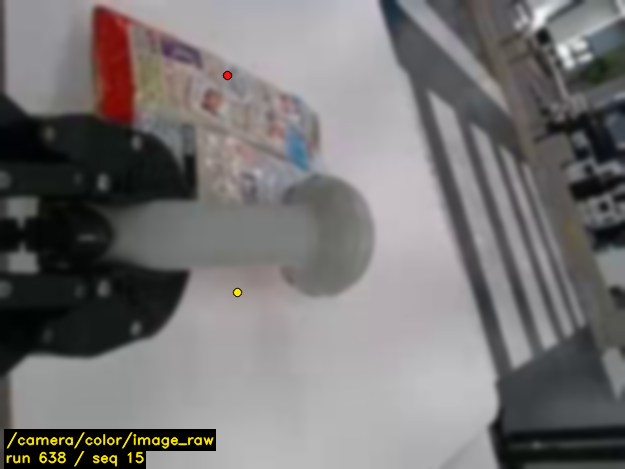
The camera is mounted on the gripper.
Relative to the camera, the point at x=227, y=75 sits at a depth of 0.33 m.
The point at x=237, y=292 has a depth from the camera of 0.32 m.
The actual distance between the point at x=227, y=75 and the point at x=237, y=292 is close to 0.17 m.
